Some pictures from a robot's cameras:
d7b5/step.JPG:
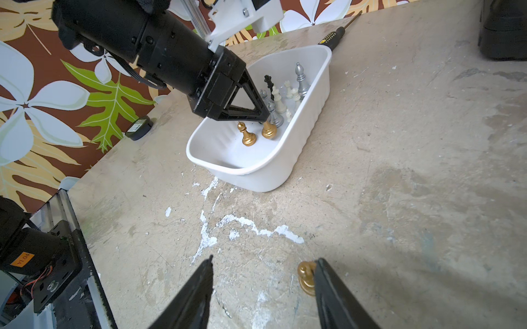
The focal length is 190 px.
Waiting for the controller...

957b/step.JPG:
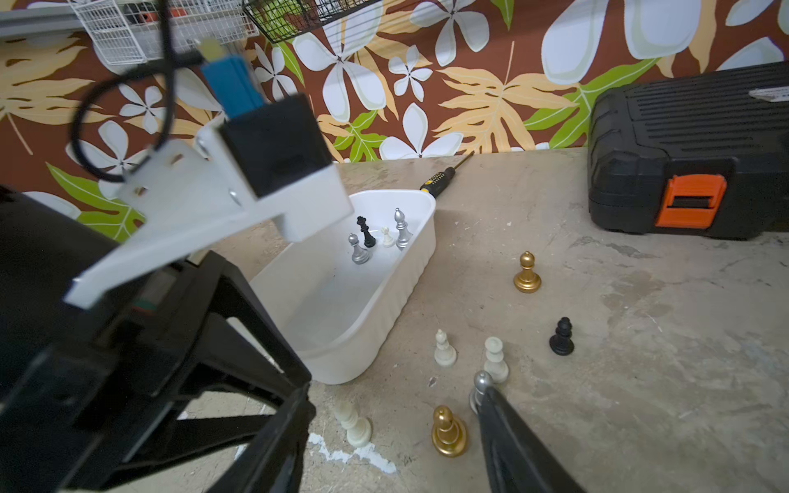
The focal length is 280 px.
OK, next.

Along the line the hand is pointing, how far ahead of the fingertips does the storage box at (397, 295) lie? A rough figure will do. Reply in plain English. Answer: In the gripper's forward direction, the gap from the tips to the storage box at (397, 295) measures 164 millimeters.
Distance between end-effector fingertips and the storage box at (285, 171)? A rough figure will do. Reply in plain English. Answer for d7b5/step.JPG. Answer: The Euclidean distance from the gripper fingertips to the storage box at (285, 171) is 144 millimeters.
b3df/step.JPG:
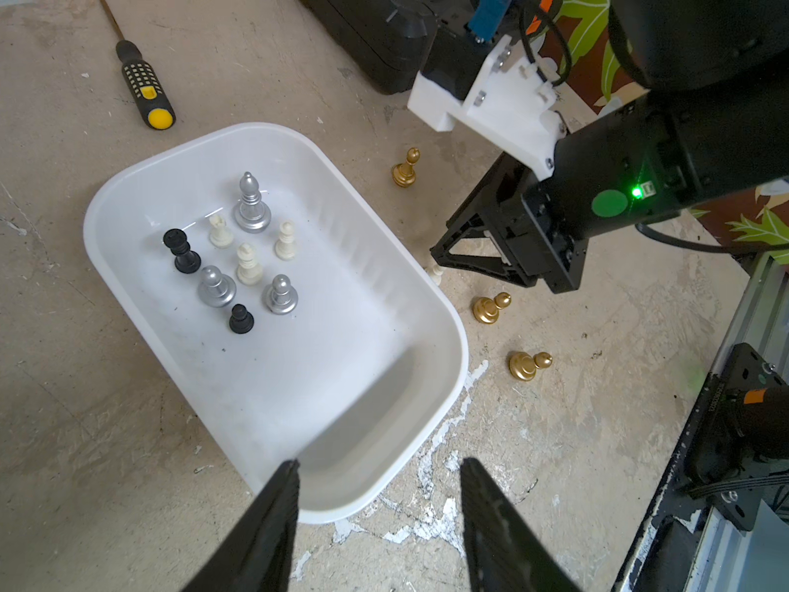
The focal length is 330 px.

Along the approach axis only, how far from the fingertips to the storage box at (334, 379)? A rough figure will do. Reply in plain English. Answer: Projected onto the approach axis, the distance from the fingertips to the storage box at (334, 379) comes to 142 millimeters.
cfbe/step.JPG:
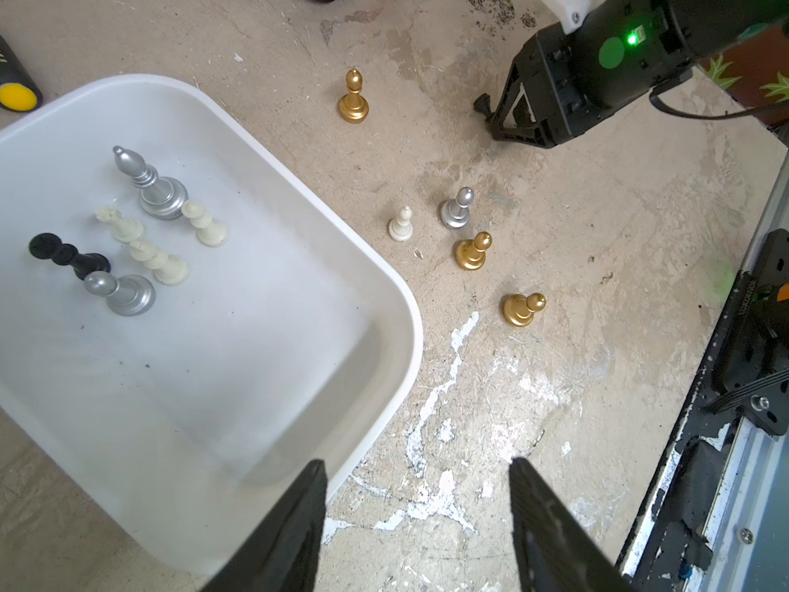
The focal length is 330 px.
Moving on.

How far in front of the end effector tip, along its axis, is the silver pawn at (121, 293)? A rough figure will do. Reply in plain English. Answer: Only counting the approach direction, the silver pawn at (121, 293) is forward of the fingertip plane by 120 millimeters.
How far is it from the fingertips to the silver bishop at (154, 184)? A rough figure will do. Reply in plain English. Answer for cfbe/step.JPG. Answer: The gap between the jaw tips and the silver bishop at (154, 184) is about 243 millimeters.
